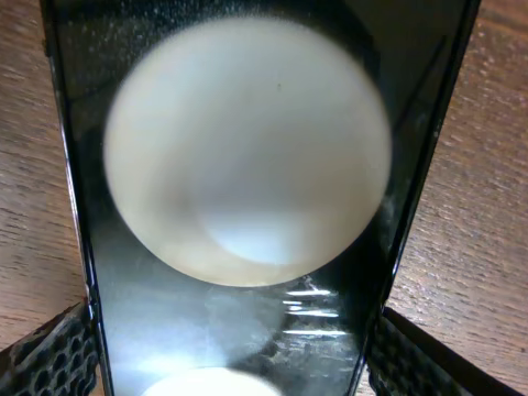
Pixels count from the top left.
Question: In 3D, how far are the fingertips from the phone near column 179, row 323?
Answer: roughly 1.6cm

